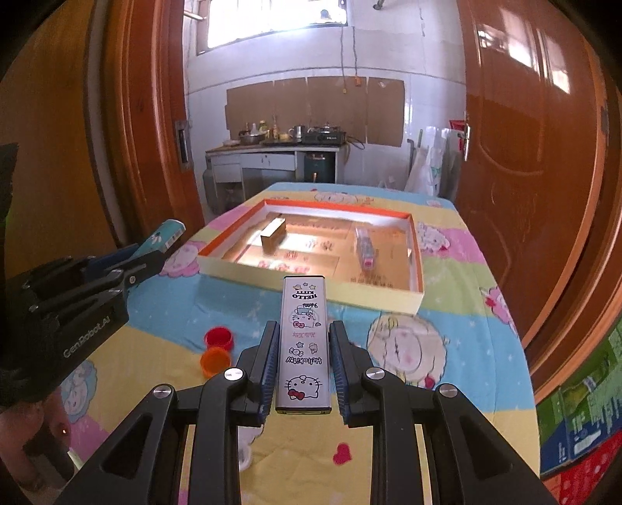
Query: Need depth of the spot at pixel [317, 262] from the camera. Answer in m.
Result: 0.34 meters
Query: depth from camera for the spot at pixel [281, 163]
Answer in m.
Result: 1.80 meters
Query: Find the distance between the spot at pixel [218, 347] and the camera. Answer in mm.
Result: 215 millimeters
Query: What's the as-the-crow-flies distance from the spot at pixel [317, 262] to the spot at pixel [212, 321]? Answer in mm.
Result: 164 millimeters
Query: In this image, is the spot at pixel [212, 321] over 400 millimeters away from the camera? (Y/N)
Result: N
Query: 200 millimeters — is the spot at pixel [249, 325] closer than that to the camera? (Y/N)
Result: N
